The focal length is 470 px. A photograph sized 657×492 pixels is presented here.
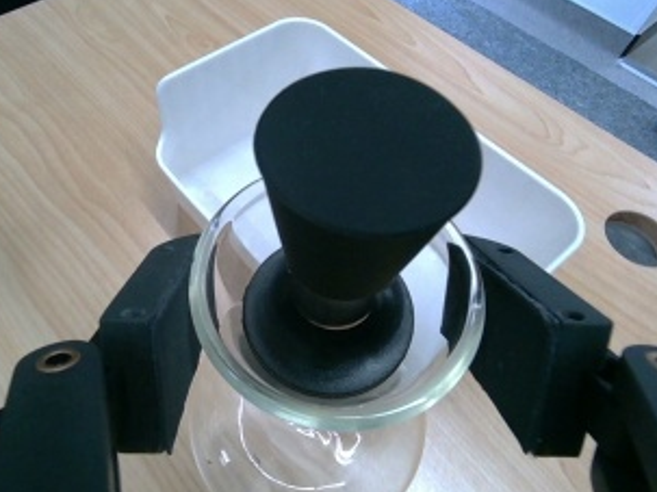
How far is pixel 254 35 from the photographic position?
30.9 centimetres

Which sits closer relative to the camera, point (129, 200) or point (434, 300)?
point (434, 300)

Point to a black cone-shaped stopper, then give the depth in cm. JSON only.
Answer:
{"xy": [367, 178], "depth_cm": 5.1}

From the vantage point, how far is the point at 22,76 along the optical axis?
0.392 m

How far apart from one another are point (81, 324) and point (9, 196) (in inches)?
4.92

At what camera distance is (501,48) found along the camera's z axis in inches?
58.92

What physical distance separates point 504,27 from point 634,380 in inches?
68.45

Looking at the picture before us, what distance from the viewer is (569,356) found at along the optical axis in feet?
0.245

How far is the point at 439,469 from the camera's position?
26.8 cm

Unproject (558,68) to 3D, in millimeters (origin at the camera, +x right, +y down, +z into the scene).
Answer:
(689, -536, 1476)

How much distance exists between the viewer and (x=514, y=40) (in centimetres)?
152.9

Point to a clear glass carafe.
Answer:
[306, 460]

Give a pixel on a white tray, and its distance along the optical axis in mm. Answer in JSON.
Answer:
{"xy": [198, 102], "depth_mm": 309}

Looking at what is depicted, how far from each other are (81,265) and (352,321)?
28.1cm

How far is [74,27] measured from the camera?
43.4cm

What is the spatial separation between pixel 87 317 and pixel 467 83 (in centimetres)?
37.8

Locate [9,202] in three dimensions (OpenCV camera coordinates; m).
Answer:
(-0.234, -0.032, 0.325)

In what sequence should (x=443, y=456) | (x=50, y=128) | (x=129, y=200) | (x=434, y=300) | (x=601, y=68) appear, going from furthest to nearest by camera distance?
(x=601, y=68)
(x=50, y=128)
(x=129, y=200)
(x=443, y=456)
(x=434, y=300)

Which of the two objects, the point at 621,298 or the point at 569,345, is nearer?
the point at 569,345

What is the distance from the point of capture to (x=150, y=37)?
1.429ft
